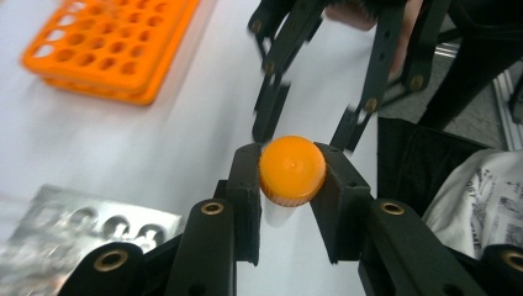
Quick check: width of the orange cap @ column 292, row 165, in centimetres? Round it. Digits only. 2
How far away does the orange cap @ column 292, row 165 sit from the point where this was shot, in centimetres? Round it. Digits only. 9
